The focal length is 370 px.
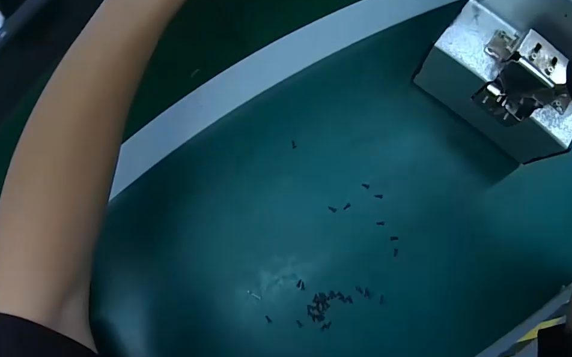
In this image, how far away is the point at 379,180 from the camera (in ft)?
0.98

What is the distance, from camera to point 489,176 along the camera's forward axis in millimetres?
282

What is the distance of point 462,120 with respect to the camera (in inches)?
11.57

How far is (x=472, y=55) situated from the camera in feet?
0.73

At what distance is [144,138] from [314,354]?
24.3cm

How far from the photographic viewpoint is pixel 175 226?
315 millimetres

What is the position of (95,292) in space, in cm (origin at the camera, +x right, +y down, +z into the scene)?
(-18.8, 9.7, 30.9)

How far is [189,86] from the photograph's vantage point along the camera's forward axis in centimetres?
33.9

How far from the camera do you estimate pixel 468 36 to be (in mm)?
224

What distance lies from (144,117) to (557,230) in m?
0.40

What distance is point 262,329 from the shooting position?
0.29 metres

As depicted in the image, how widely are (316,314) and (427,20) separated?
286 millimetres

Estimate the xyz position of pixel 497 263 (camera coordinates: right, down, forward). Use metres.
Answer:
(0.179, 0.070, 0.271)

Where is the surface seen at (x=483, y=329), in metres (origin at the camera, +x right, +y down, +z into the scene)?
(0.167, 0.128, 0.264)

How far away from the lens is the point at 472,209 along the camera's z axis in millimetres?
282
